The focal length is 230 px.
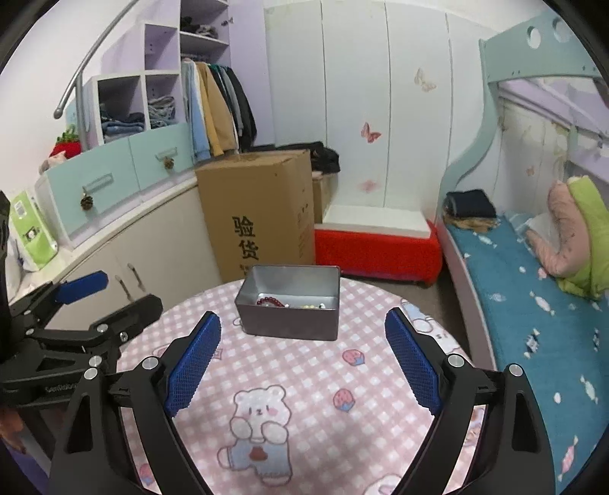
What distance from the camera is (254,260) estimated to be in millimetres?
1105

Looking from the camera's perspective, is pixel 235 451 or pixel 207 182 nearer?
pixel 235 451

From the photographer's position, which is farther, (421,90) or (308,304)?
(421,90)

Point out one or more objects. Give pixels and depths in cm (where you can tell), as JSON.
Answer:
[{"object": "blue mattress", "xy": [533, 304]}, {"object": "pink checked bear cloth", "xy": [304, 385], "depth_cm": 26.8}, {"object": "open grey metal tin", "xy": [290, 324], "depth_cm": 31.4}, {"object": "red bench", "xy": [376, 248], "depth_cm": 129.5}, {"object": "dark red bead bracelet", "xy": [269, 301]}, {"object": "tall cardboard box", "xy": [263, 213], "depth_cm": 94.4}]

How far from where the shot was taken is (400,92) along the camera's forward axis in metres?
1.073

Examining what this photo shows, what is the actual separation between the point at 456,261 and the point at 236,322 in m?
1.098

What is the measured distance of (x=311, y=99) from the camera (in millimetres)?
1255

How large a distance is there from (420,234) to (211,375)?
126.7 cm

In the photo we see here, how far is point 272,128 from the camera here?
1375 millimetres

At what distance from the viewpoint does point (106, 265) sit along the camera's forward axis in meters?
0.584

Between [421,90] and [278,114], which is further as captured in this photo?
[278,114]

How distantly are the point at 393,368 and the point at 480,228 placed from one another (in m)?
1.250

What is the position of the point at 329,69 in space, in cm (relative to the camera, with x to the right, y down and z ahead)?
(17.7, -112.6, 111.0)

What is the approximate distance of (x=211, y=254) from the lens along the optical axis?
117.0cm

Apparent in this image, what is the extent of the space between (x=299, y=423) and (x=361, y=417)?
7.2 cm

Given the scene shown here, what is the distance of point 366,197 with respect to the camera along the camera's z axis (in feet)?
4.988

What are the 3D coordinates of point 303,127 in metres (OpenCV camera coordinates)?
(0.017, -0.814, 1.374)

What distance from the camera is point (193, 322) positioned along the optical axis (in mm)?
366
